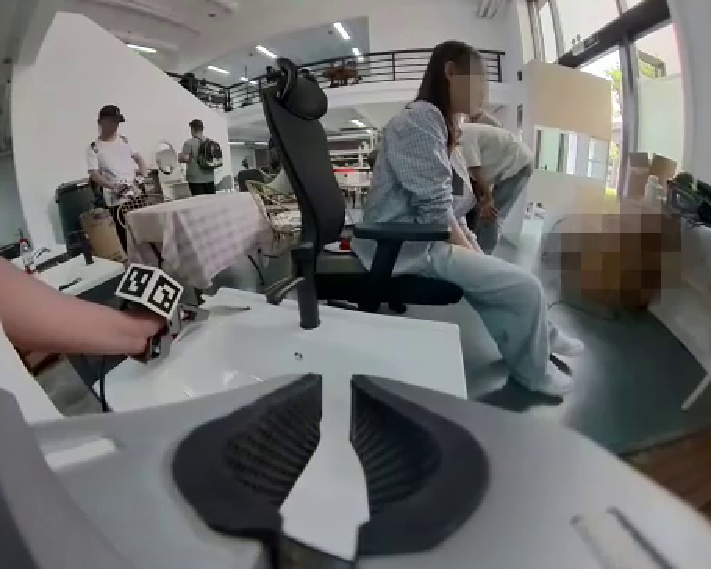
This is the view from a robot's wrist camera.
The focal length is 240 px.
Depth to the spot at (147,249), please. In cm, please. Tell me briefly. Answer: The spot at (147,249) has a depth from the camera of 116.5cm.
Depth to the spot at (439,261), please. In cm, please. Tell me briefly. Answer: The spot at (439,261) has a depth from the camera of 69.4cm.
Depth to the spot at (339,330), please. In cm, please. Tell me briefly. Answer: The spot at (339,330) has a depth from the camera of 47.8cm.
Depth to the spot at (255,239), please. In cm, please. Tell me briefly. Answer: The spot at (255,239) has a depth from the camera of 139.9cm.
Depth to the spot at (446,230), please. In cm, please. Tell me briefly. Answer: The spot at (446,230) has a depth from the camera of 51.8cm.
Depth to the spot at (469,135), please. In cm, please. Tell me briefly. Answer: The spot at (469,135) has a depth from the camera of 140.6cm.
